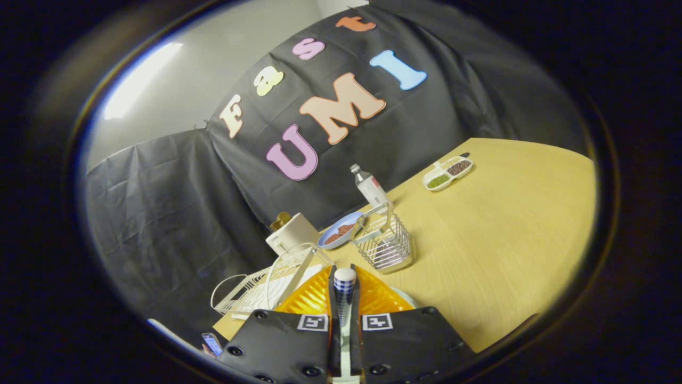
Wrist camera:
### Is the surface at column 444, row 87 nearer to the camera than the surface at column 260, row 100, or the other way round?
surface at column 444, row 87

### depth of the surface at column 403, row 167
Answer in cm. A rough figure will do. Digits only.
78

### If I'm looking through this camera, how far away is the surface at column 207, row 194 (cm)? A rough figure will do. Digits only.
90

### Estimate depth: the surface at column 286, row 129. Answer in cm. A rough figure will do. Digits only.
91

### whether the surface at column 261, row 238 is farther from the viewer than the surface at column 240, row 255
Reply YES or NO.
YES

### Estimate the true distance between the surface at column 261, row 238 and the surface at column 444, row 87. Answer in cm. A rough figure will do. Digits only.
142

